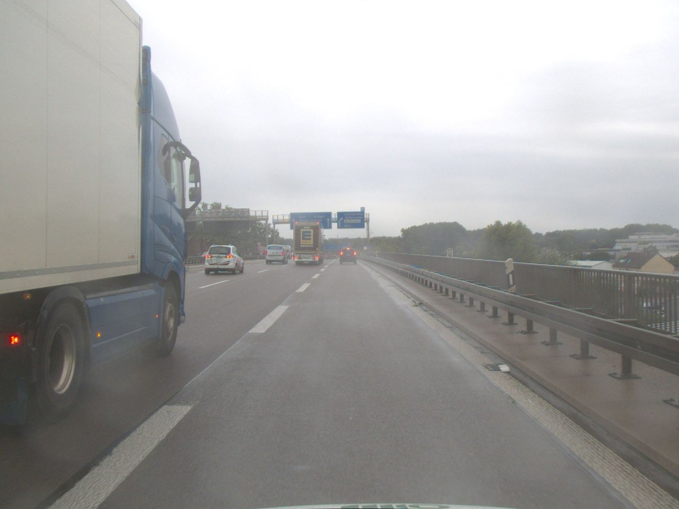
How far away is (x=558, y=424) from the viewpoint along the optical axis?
6036 mm

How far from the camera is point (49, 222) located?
5573mm

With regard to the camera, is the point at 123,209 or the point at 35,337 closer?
the point at 35,337

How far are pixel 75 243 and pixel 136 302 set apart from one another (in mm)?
2087

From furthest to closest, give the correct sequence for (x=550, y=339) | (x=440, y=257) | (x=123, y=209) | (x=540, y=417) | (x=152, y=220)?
1. (x=440, y=257)
2. (x=550, y=339)
3. (x=152, y=220)
4. (x=123, y=209)
5. (x=540, y=417)

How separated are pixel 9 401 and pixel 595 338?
586 cm

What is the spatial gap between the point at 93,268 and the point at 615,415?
4982 mm

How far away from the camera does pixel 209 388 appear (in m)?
7.66

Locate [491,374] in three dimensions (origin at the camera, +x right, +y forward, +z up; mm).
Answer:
(1923, 8626, -1445)

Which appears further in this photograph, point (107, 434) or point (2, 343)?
point (107, 434)

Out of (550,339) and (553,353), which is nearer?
(553,353)

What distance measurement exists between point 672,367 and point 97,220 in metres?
5.38

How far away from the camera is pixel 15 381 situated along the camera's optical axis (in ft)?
16.5

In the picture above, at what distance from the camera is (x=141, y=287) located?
8311 millimetres

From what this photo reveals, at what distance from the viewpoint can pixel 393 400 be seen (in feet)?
23.2

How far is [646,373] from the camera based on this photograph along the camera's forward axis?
7491 mm

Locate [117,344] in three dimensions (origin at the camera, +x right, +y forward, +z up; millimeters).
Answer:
(-2395, 7484, -923)

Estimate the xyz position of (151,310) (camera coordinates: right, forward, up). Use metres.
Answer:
(-2.41, 8.89, -0.69)

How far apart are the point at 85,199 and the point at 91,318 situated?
1.12 m

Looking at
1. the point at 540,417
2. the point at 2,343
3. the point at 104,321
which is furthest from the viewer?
the point at 104,321

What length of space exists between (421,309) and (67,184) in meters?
12.7

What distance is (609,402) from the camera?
633 cm

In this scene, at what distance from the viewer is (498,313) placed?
1419 centimetres
